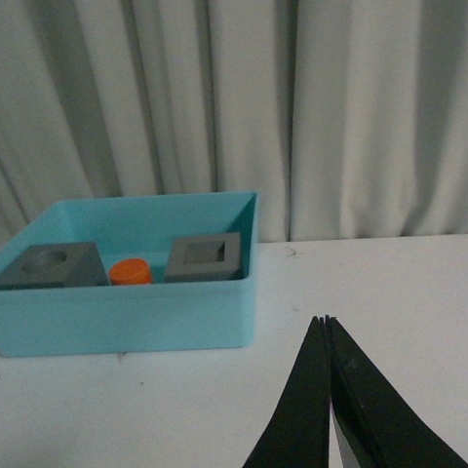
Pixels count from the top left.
How far ahead of your fingertips is the smooth orange plastic cylinder, counting only the way the gripper faces? [cm] 30.9 cm
How far ahead of your fingertips is the square-recess cube at (200, 257), counting only the way the gripper faces? [cm] 33.7 cm
Side offset from my fingertips to the smooth orange plastic cylinder? [cm] left 19.0 cm
